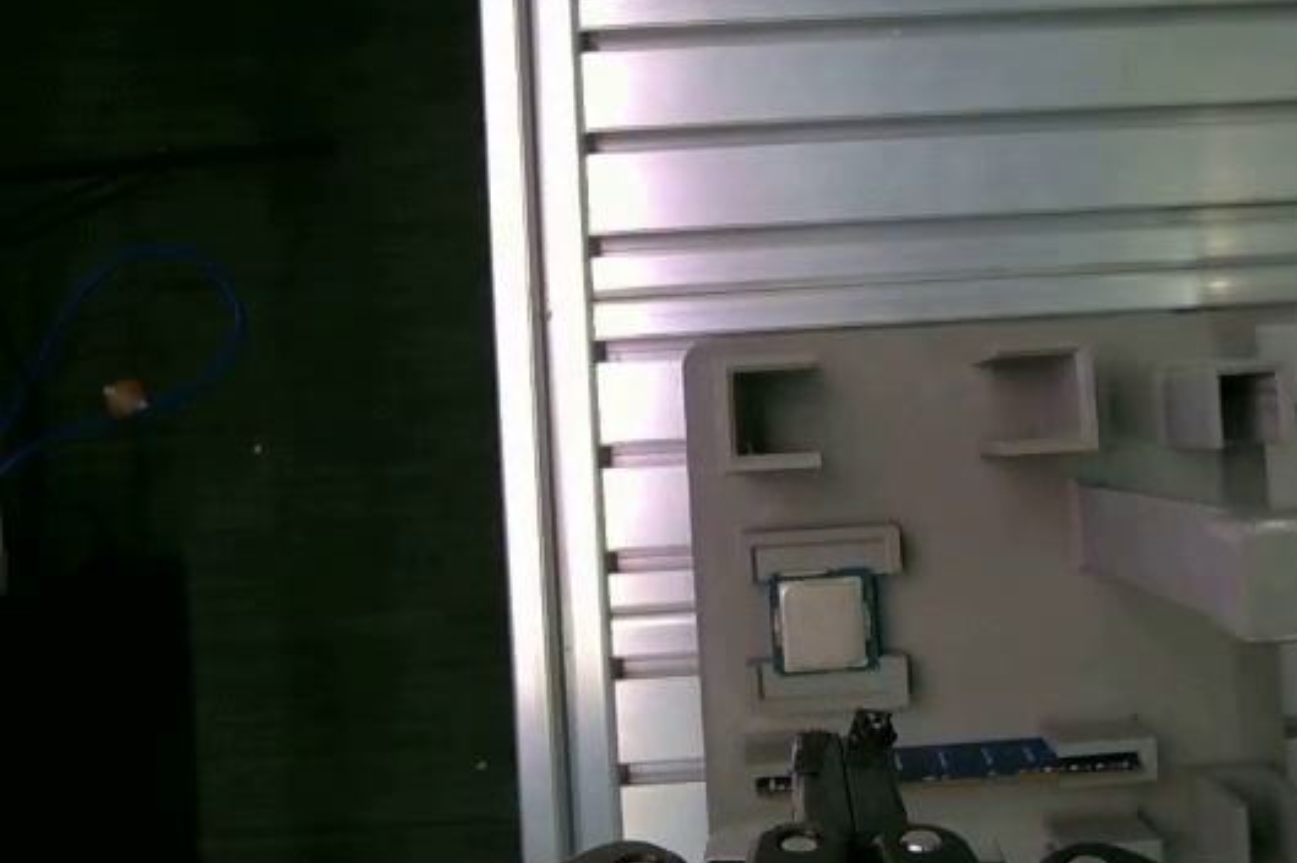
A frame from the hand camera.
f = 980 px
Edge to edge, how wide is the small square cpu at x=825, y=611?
1.5 inches
